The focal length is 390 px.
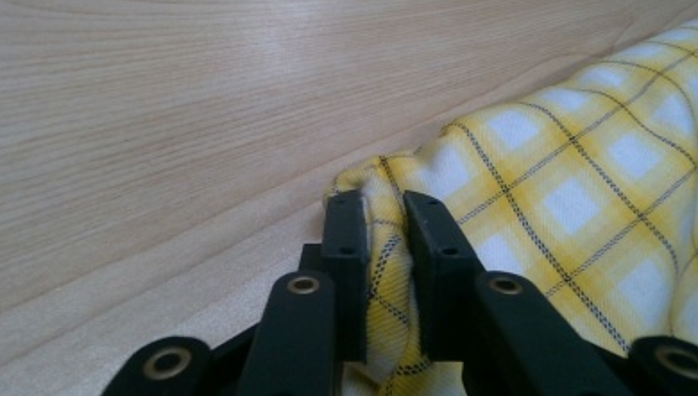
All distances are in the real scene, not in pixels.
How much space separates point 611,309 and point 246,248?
0.092 m

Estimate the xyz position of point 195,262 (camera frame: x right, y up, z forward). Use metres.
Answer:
(-0.040, -0.017, 0.100)

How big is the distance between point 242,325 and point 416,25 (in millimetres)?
153

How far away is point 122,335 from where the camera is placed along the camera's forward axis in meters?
0.087

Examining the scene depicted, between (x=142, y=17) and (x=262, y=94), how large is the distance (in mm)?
54

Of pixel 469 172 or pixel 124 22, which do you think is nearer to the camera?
pixel 469 172

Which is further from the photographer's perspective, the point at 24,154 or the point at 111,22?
the point at 111,22

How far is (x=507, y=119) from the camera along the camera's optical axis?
11.7 centimetres

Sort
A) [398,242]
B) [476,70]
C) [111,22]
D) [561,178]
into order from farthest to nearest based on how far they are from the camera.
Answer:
1. [476,70]
2. [111,22]
3. [561,178]
4. [398,242]

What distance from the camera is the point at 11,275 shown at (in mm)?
88

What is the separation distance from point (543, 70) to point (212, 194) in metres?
0.167

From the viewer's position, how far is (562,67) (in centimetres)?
19.7

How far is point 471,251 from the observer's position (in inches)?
2.82

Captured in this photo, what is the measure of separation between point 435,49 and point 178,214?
0.434 ft

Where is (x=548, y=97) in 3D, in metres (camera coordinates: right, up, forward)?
(0.067, 0.034, 0.132)

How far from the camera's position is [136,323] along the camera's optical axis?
0.089m

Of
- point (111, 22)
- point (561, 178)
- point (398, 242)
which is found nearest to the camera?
point (398, 242)

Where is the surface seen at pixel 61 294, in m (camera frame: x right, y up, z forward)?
(-0.067, -0.022, 0.088)

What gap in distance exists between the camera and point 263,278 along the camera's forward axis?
0.337 feet

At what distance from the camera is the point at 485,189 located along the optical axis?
10.2 centimetres

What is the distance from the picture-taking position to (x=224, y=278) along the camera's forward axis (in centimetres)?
10.0

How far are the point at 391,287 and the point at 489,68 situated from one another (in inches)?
5.38
